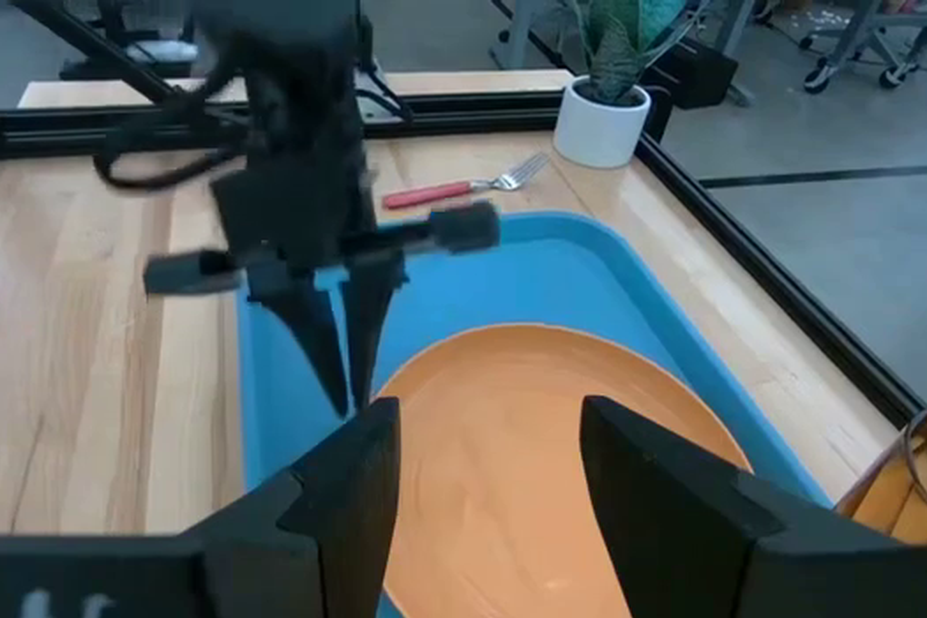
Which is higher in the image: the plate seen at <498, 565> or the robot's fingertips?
The robot's fingertips.

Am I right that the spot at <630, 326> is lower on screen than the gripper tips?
No.

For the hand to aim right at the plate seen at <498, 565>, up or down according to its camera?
Down.

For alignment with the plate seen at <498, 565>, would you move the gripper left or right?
Right.

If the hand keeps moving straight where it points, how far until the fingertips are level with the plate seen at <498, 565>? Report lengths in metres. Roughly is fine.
About 0.16 m.

